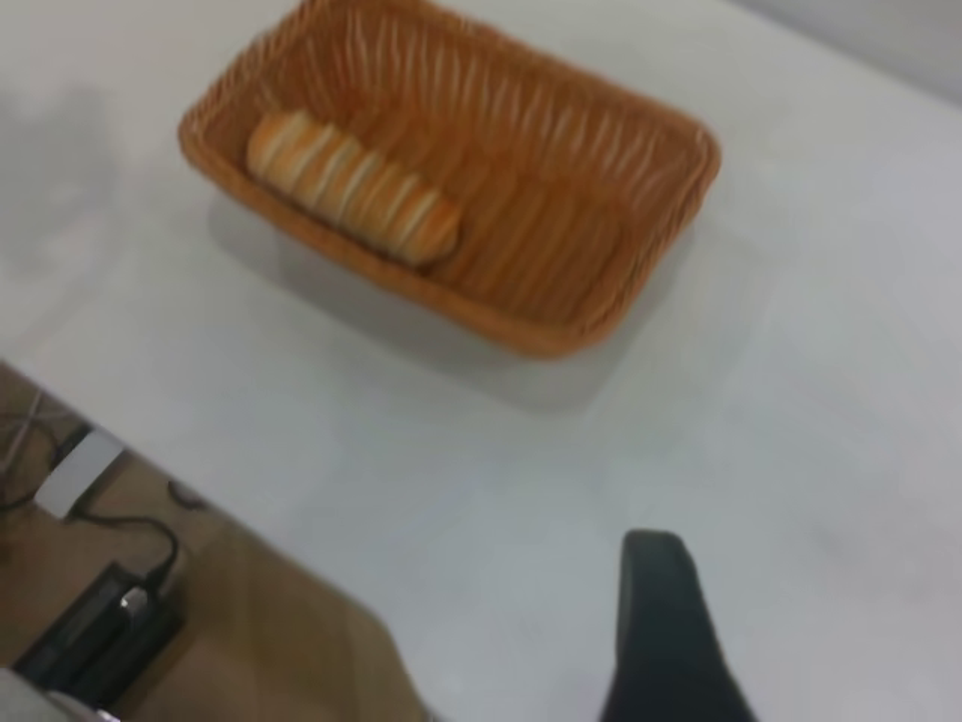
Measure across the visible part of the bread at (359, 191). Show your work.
Physical span ≈ 14.6 cm
Opposite edges: (254, 130), (454, 246)
Apparent span = √((454 - 254)² + (246 - 130)²) = 231 px
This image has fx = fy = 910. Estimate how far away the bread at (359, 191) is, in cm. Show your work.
Depth = focal length · physical span / apparent span = 910 · 14.6 / 231 = 57.5 cm
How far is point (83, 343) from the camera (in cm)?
58.5
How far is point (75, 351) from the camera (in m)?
0.582
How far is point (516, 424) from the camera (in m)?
0.568
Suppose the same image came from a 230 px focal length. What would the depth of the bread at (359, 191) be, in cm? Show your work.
Depth = focal length · physical span / apparent span = 230 · 14.6 / 231 = 14.5 cm
